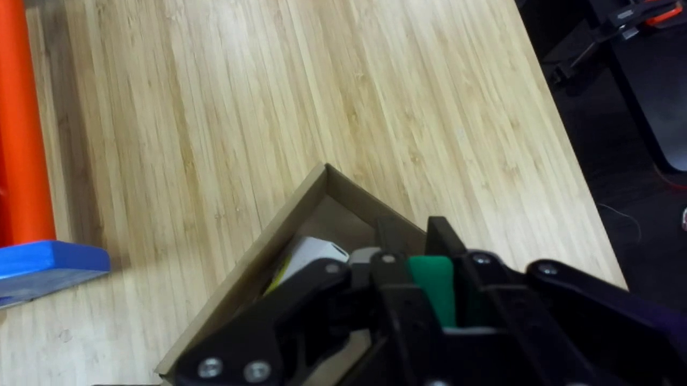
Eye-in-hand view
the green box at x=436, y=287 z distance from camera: 13.1 cm.
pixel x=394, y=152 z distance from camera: 31.4 cm.
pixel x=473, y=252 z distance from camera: 13.1 cm.
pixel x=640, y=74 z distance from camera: 44.8 cm.
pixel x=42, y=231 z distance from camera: 22.7 cm.
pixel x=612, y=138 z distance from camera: 128.6 cm.
